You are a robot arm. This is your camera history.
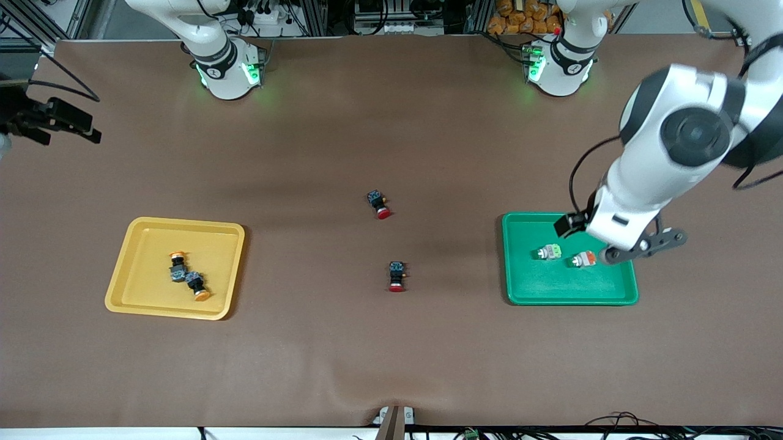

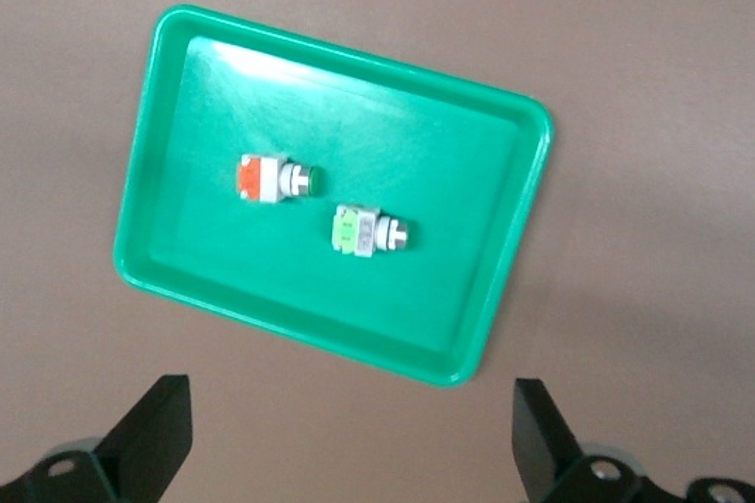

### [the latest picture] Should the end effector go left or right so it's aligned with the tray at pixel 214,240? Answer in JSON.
{"value": "left"}

